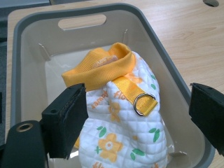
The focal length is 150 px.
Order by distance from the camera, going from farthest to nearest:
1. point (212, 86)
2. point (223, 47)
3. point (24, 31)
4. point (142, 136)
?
point (223, 47) > point (212, 86) > point (24, 31) > point (142, 136)

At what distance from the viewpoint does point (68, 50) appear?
307 millimetres

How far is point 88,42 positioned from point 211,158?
26.7 centimetres

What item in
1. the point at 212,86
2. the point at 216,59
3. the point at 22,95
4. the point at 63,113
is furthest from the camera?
the point at 216,59

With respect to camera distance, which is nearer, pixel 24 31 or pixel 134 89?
pixel 134 89

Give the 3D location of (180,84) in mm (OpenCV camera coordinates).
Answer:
(85, 0, 181)

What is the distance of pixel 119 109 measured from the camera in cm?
16.5

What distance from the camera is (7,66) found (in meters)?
0.296

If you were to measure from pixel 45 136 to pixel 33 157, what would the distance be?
0.018m

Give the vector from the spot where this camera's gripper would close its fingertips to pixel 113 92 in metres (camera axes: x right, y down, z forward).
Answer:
(-0.017, 0.003, 0.058)

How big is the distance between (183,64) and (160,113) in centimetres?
13.0

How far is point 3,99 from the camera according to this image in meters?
0.909

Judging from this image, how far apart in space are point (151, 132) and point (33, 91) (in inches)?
6.46

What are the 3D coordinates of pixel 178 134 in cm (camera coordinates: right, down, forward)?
(9.1, 6.8, 19.9)

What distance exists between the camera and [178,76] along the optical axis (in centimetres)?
18.4

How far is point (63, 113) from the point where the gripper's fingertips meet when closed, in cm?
5.8

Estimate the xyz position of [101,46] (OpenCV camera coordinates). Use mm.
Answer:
(-21, -79, 320)

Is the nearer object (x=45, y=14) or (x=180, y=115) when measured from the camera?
(x=180, y=115)

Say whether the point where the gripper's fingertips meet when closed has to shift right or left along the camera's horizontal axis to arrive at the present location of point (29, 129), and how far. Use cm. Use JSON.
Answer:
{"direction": "left", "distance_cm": 5.2}

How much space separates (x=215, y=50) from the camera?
32.9cm

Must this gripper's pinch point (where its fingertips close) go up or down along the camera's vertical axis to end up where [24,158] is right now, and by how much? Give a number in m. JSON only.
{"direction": "down", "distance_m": 0.017}

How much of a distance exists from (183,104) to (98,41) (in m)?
0.204

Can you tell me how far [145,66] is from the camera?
0.621ft

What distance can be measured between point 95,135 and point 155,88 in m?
0.090

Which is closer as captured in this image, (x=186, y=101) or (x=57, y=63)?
(x=186, y=101)

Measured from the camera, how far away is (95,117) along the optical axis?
194mm

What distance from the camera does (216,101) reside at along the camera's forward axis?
0.072 metres
